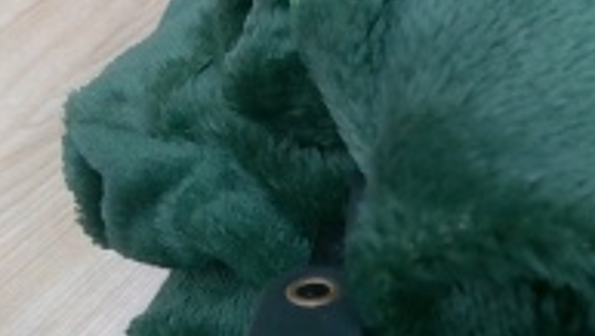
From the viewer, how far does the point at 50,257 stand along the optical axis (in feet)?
0.876

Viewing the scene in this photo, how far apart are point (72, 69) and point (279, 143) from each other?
209mm

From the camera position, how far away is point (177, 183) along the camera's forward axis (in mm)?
109

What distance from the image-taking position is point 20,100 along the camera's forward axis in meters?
0.288

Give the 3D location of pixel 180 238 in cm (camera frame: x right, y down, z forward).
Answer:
(-1.8, 1.1, 10.7)

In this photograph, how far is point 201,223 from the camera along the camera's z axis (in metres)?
0.102

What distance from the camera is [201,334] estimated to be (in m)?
0.105

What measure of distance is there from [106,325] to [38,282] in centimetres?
3.2

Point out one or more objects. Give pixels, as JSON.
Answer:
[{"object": "plush toy", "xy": [470, 118]}]

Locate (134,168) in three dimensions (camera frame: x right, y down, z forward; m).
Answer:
(-0.026, 0.000, 0.112)

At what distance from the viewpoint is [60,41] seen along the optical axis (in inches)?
11.53

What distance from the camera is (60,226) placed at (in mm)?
269

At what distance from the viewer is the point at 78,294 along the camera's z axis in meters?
0.261

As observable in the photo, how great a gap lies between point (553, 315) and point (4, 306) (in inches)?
9.59

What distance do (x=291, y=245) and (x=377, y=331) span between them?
0.034 m
